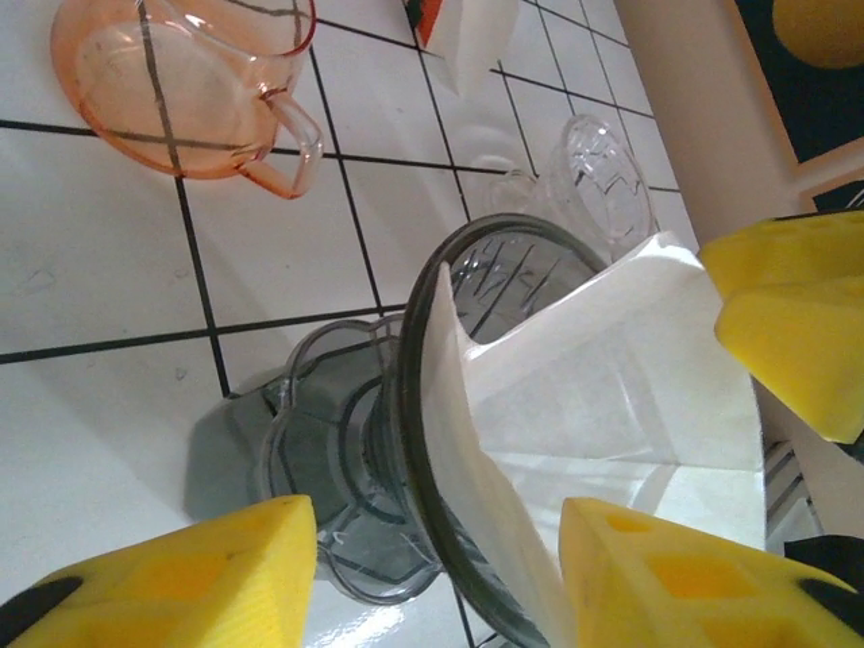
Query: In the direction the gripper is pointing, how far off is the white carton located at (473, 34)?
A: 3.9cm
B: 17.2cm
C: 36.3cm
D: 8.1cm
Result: C
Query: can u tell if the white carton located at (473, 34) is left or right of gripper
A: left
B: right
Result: B
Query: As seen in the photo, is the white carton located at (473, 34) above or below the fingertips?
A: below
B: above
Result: B
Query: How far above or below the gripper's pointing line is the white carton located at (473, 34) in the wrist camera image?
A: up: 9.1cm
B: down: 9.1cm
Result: A
